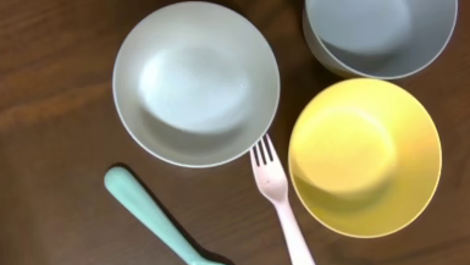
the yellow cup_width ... 11.5 centimetres
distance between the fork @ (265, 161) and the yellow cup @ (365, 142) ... 8.8 centimetres
